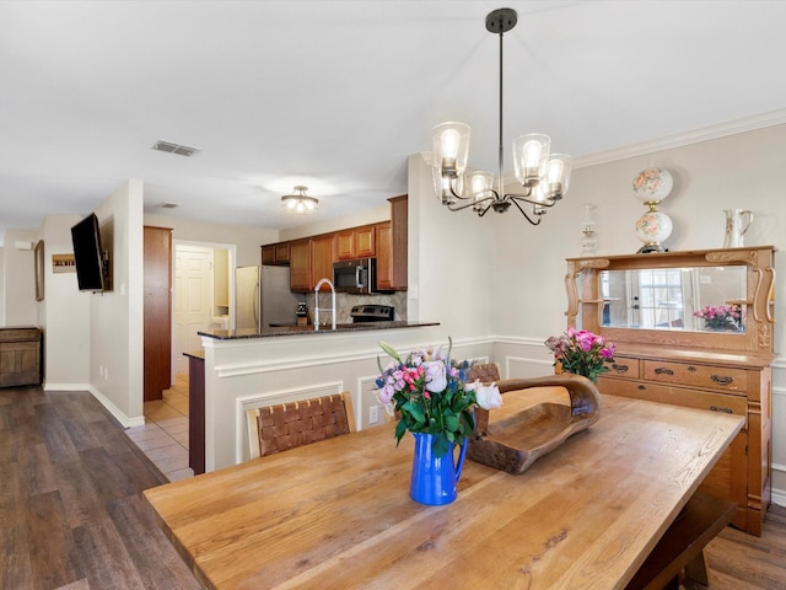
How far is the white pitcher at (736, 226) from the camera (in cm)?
259.8
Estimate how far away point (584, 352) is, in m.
1.837
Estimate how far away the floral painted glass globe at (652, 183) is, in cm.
287.5
